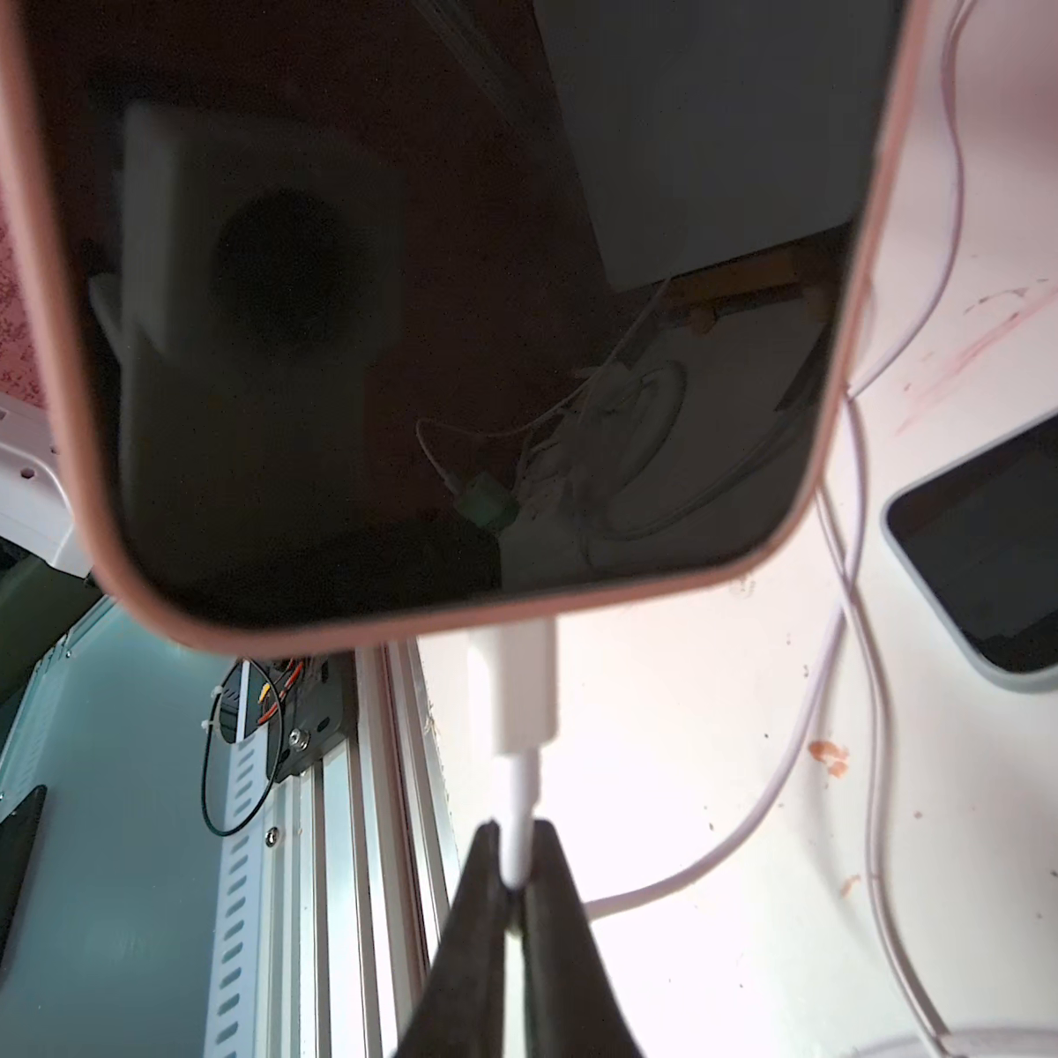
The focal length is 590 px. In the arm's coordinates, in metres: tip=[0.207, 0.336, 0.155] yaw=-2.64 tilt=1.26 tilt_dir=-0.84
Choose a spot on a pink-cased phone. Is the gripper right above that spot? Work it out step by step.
Pink-cased phone: pixel (3, 93)
Spot straight below the gripper: (782, 965)
Error right in the picture ~ 0.028 m (as if seen from straight overhead; perspective puts the point's pixel left of the landing spot)
Error up in the picture ~ 0.018 m
Picture right, in the arm's axes = (cos(yaw), sin(yaw)) = (cos(-2.64), sin(-2.64)) = (-0.877, -0.481)
Picture up, in the arm's axes = (-sin(yaw), cos(yaw)) = (0.481, -0.877)
Move = error right * picture right + error up * picture up = 0.028 * (-0.877, -0.481) + 0.018 * (0.481, -0.877) = (-0.016, -0.029) m
Target = tip + move = (0.207, 0.336) + (-0.016, -0.029) = (0.191, 0.307) m
Distance to move = sqrt((-0.016)**2 + (-0.029)**2) = 0.033 m
Lined up (within 0.02 m)? 0.033 >= 0.02, so no
